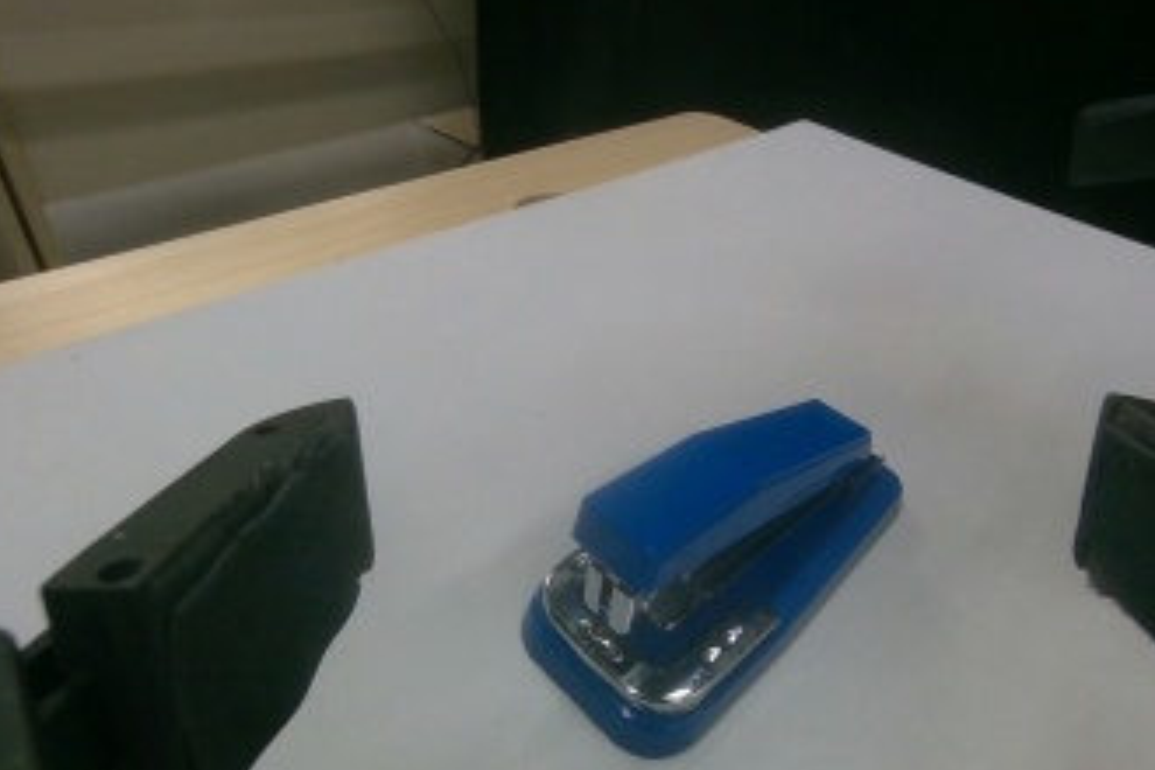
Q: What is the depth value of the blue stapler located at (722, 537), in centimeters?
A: 18.5 cm
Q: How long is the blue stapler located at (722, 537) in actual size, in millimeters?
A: 114 mm
